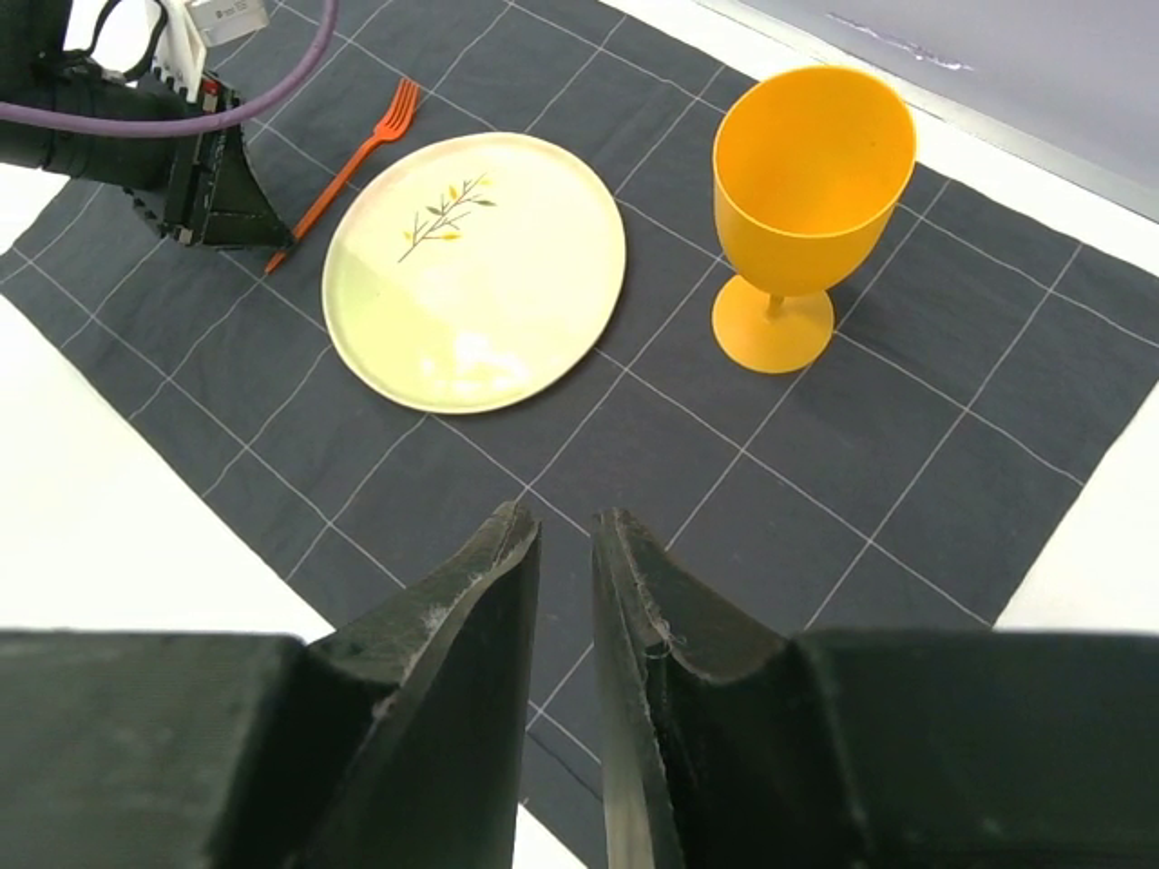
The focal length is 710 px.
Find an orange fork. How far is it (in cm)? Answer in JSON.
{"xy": [392, 125], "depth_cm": 53.5}
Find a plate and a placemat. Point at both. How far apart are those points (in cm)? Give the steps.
Plate: at (473, 276), depth: about 48.3 cm
Placemat: at (891, 484), depth: about 40.6 cm
Gap in the image plane: about 28.5 cm
Depth gap = 48.3 - 40.6 = 7.7 cm
Straight-line distance = sqrt(gap in the image plane^2 + depth gap^2) = sqrt(28.5^2 + 7.7^2) = 29.5 cm
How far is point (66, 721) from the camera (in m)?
0.030
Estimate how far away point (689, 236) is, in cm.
47.2
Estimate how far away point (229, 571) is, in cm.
45.6
